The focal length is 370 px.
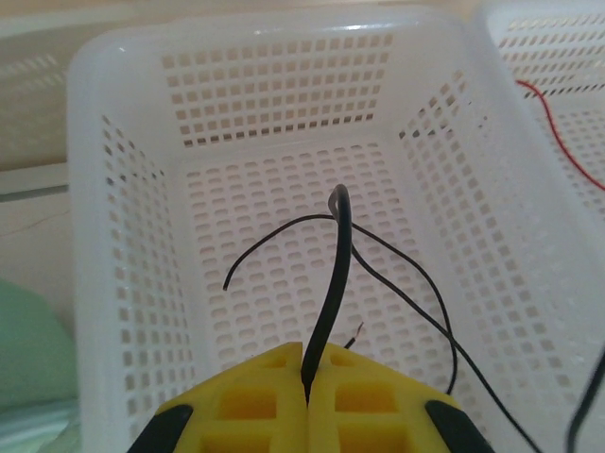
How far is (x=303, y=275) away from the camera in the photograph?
0.279 metres

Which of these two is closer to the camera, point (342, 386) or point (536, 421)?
point (342, 386)

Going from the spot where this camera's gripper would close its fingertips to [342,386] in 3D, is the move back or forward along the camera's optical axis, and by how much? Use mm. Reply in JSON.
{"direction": "back", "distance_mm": 22}

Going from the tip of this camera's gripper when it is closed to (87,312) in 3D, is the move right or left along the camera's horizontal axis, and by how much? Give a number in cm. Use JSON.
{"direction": "left", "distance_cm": 9.5}

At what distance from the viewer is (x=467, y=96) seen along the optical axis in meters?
0.260

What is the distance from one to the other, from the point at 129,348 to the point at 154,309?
3.4cm

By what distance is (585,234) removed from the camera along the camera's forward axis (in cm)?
20.3

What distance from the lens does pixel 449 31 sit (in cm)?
26.5

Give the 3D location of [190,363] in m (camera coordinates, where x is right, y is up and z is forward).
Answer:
(-0.069, -0.085, 0.227)

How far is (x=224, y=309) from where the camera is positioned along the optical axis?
262 mm

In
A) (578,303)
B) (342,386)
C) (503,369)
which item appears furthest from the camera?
(503,369)

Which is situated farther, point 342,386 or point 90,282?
point 90,282

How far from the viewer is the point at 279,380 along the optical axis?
0.238 feet

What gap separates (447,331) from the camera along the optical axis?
0.274 metres

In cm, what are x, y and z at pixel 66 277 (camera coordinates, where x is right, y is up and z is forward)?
(-17.1, -3.8, 26.7)

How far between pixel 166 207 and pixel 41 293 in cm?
10.9

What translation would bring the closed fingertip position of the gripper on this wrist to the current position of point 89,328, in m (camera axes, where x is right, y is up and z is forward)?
(-0.093, -0.009, 0.064)

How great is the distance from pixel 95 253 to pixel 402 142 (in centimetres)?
25.2

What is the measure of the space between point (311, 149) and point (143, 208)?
0.150m

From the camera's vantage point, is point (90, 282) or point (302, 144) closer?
point (90, 282)

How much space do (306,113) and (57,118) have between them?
7.46 inches

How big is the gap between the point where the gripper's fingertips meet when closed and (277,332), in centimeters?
17.4

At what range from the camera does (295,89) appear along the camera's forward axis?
282 mm

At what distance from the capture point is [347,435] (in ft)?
0.190

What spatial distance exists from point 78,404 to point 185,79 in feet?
0.657

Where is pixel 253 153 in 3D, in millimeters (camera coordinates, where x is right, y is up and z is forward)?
(-41, 61, 310)

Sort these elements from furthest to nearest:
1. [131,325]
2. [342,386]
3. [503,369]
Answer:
[503,369] > [131,325] > [342,386]
